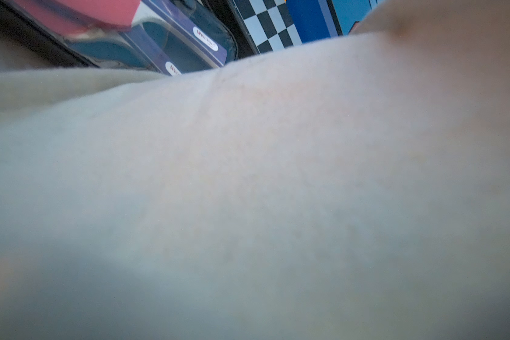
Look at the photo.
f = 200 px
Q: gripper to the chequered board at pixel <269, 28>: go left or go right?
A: Right
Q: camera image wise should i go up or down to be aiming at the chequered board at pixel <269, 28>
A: Up
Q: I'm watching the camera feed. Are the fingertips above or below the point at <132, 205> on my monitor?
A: Below
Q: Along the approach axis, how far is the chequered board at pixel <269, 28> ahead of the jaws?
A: 348 mm
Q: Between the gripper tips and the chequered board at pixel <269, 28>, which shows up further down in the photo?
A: The gripper tips
